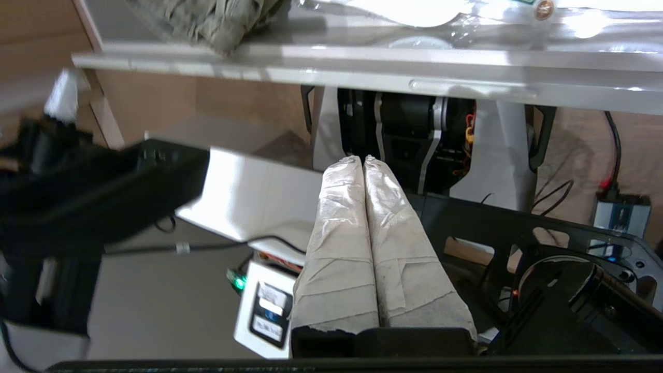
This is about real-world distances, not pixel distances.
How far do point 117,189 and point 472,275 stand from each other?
0.382m

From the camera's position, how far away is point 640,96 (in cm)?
26.9

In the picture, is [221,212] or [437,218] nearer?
[221,212]

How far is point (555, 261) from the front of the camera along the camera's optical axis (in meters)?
0.316

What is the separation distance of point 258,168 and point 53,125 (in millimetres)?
396

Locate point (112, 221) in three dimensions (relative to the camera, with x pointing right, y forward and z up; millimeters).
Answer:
(-159, 239, -26)

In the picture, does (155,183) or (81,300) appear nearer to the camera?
(155,183)

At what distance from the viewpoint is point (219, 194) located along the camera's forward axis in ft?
0.982

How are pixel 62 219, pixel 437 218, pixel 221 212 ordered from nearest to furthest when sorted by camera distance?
pixel 62 219 < pixel 221 212 < pixel 437 218

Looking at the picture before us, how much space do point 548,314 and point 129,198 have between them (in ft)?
1.089

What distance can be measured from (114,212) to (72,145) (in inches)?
14.75

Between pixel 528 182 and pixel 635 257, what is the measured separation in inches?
18.73

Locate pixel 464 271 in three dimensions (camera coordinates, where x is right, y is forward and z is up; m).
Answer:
(0.162, 0.414, -0.108)

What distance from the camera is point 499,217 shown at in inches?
15.54

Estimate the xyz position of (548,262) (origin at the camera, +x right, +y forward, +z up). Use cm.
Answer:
(21.6, 33.3, -7.8)

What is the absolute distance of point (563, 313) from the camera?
0.813 ft

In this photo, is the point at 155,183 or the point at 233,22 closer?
the point at 155,183

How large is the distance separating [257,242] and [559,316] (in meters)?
0.261

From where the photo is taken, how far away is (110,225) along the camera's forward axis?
239mm

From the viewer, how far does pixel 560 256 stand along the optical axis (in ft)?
1.124

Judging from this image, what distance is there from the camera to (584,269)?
25.0cm

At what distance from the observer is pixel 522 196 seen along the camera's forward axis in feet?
2.546

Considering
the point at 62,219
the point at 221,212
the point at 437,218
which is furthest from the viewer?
the point at 437,218
